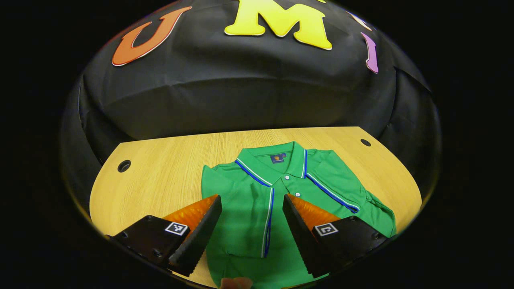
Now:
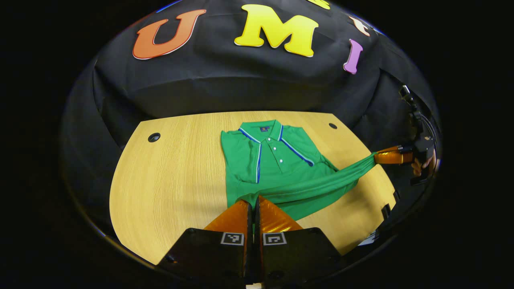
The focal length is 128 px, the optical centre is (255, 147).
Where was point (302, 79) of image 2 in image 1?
[323, 80]
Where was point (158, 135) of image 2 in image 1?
[129, 163]
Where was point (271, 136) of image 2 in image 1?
[290, 171]
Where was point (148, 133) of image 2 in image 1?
[120, 159]
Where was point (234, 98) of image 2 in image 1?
[230, 112]
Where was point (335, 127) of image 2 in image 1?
[369, 144]
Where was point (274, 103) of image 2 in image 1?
[288, 117]
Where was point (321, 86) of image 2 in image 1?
[347, 91]
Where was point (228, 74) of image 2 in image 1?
[218, 75]
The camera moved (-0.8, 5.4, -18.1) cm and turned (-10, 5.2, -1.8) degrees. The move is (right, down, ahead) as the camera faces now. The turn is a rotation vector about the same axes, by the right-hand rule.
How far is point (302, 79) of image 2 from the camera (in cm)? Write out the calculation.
Same point in image 1: (323, 80)
Lens distortion: too large to triangulate
Depth ≈ 47.8 cm
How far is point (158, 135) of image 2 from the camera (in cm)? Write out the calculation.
Same point in image 1: (129, 163)
Lens distortion: too large to triangulate
Depth ≈ 38.1 cm
